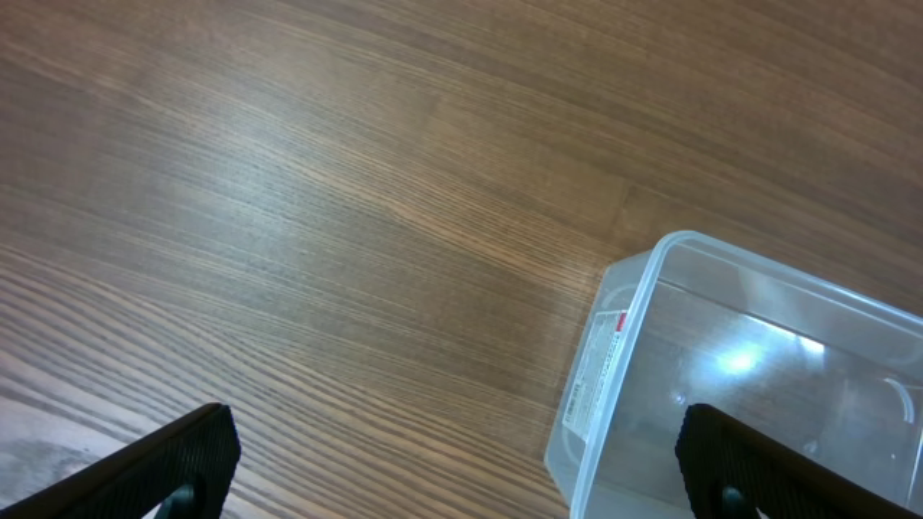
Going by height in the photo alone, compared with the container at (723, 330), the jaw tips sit lower.
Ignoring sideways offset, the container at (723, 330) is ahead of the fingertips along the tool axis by 23.3 cm.
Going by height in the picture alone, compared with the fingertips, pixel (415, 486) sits lower.
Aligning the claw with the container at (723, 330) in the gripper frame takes 20.4 cm right and 13.7 cm down.
